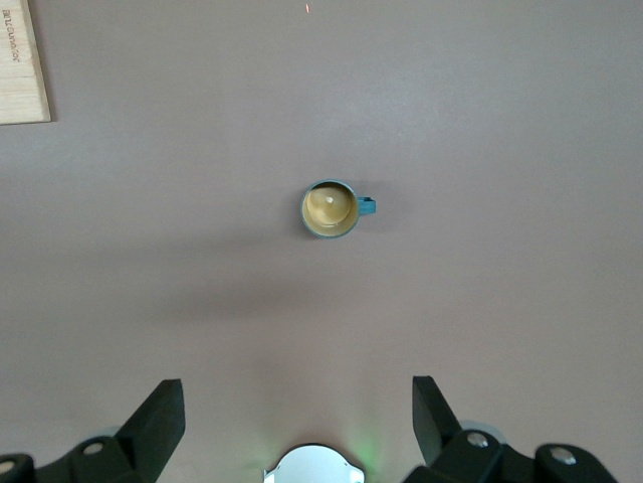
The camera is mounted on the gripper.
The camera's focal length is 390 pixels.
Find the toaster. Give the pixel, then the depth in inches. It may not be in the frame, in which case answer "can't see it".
can't see it

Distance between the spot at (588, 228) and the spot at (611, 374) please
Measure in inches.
10.7 in

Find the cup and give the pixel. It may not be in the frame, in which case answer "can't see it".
(331, 209)

